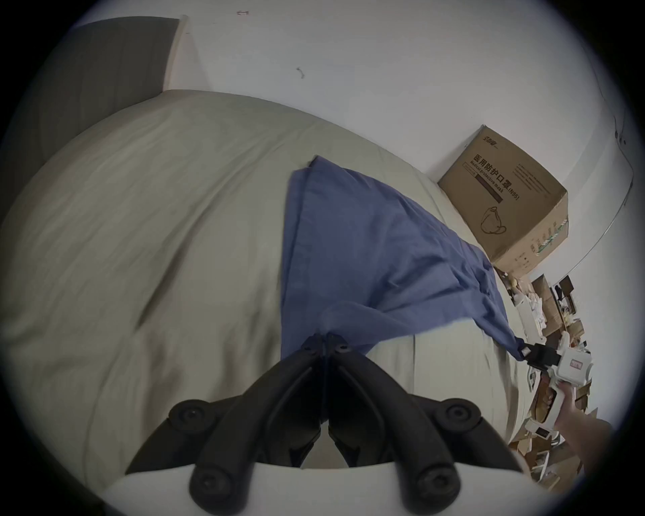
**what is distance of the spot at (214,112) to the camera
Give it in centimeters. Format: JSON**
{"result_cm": 34.4}

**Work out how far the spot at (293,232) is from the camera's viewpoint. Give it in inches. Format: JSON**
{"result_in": 8.2}

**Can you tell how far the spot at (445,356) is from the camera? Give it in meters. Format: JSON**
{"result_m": 0.198}

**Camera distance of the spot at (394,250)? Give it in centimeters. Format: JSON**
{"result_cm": 26.4}

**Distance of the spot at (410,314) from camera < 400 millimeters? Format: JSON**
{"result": true}

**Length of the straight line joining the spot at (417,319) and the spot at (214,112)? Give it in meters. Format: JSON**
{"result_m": 0.615}

